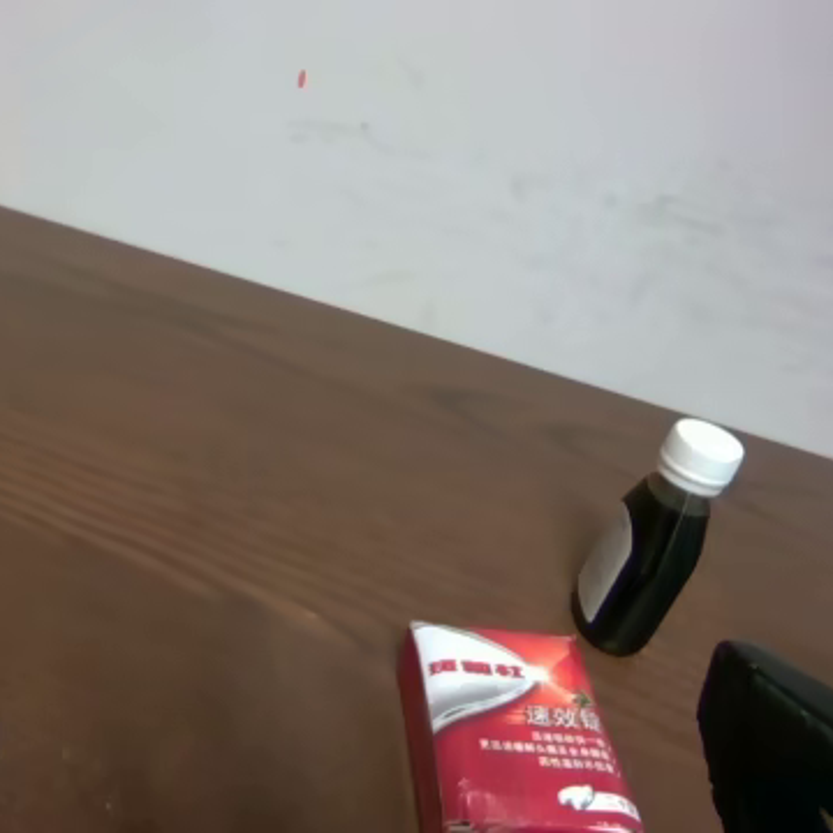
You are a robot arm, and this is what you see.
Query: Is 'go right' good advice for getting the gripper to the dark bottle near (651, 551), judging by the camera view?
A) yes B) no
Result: A
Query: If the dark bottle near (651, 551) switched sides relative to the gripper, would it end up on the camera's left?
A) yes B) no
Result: A
